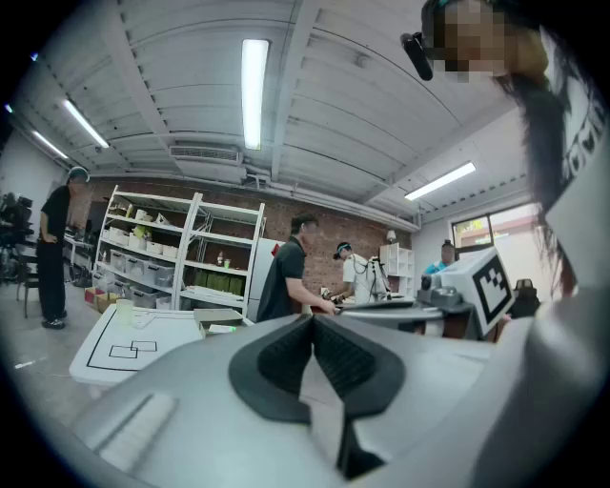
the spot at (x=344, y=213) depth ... 10 feet
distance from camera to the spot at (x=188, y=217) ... 6 feet
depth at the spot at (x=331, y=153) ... 7 feet
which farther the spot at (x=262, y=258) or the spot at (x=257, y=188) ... the spot at (x=257, y=188)
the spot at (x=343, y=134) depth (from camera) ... 5 feet
